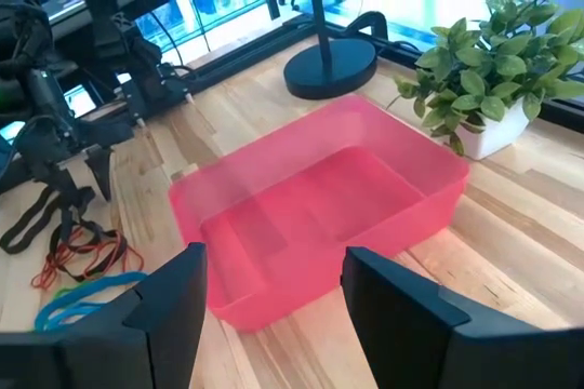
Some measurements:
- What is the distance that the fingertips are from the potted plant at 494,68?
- 30.2 centimeters
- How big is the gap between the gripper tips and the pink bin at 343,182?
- 32.9 centimeters
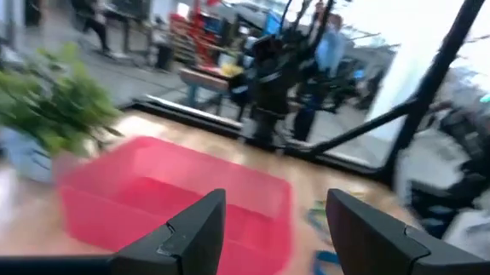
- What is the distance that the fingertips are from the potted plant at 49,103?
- 35.1 centimeters
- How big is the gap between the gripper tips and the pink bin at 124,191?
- 34.7 centimeters
